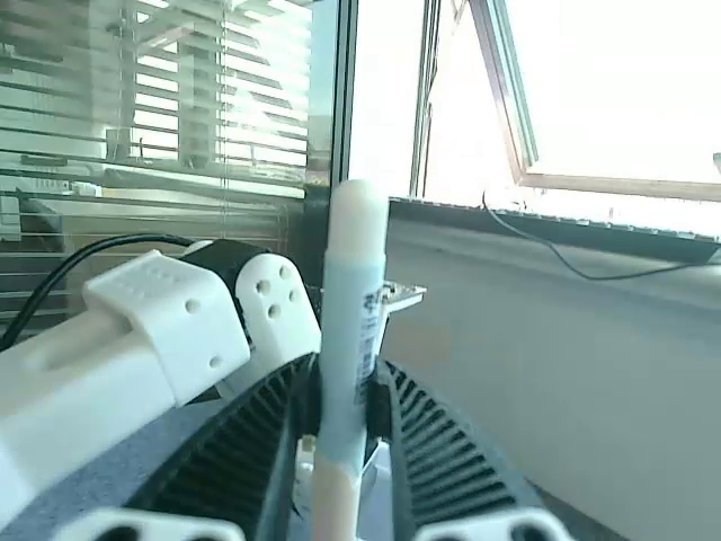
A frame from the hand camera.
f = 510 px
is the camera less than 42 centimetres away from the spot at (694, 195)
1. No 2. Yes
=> 1
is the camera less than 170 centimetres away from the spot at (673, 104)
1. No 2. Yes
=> 2
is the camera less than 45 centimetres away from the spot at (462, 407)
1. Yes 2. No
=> 2
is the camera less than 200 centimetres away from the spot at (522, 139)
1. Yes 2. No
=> 1
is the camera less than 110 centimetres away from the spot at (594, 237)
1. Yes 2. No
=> 1
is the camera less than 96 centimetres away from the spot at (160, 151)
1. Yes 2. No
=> 1
